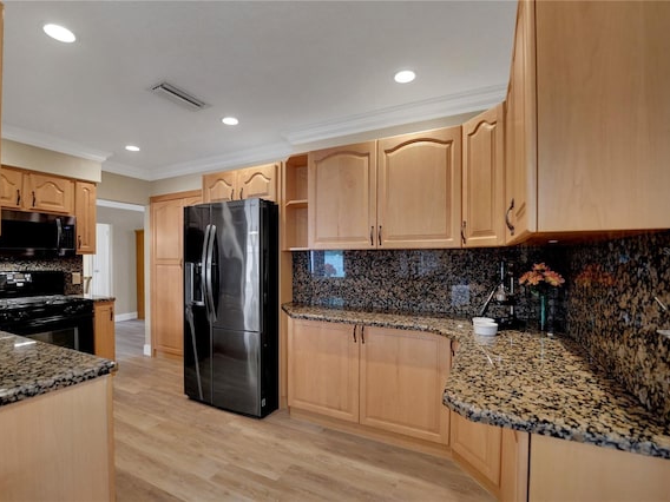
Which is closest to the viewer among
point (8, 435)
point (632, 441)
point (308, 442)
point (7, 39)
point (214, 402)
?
point (632, 441)

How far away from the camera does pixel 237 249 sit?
2.76 m

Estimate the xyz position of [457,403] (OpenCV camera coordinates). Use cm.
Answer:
(36, 45, 97)

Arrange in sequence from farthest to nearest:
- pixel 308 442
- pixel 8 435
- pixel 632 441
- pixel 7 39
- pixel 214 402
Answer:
1. pixel 214 402
2. pixel 308 442
3. pixel 7 39
4. pixel 8 435
5. pixel 632 441

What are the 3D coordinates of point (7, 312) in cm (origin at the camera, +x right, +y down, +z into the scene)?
(-288, 55, 277)

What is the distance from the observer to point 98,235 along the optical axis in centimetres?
658

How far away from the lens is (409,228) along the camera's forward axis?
2.41m

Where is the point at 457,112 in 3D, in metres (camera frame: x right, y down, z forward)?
(0.95, -1.08, 2.54)

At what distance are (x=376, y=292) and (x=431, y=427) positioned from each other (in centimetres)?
108

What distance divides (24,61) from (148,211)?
281 cm

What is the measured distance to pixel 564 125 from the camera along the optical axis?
2.81 ft

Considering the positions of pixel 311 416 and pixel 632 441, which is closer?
pixel 632 441

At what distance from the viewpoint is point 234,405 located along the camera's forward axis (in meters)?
2.78

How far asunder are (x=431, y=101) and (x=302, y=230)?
154 centimetres

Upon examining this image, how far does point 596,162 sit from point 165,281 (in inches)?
186

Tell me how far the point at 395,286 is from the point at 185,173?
10.7 feet

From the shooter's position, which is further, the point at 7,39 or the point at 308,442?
the point at 308,442

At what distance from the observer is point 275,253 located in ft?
9.40

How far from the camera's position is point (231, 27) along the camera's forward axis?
5.59 ft

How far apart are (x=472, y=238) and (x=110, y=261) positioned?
7.30 metres

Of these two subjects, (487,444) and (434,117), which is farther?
(434,117)

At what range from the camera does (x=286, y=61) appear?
2.01 metres

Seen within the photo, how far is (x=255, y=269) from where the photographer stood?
2.70m
